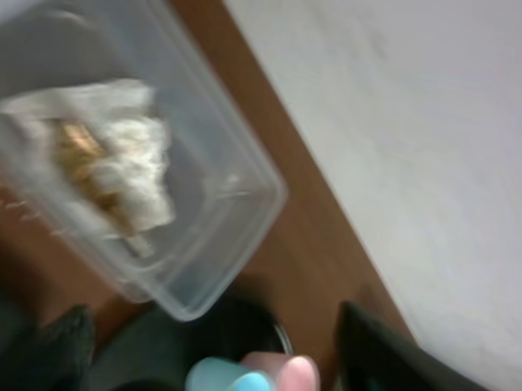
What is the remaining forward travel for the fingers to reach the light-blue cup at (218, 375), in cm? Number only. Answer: 20
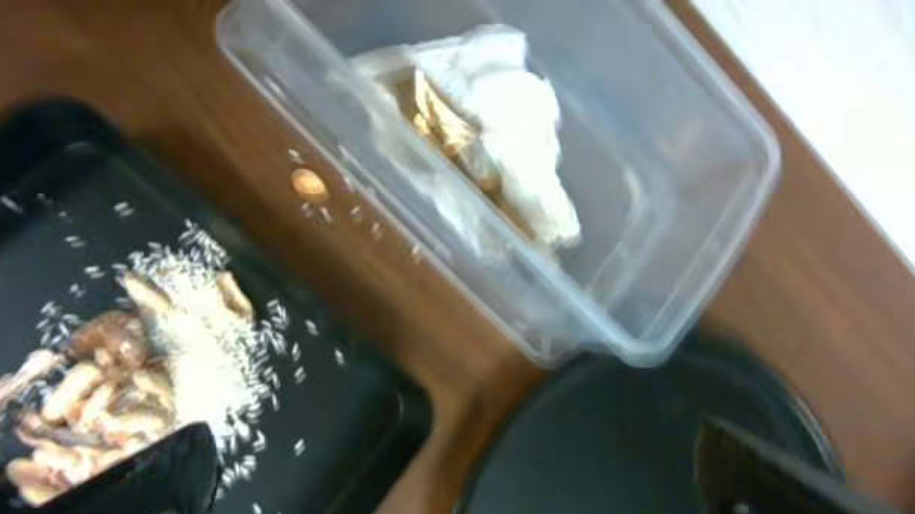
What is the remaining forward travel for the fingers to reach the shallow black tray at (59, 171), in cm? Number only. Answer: 20
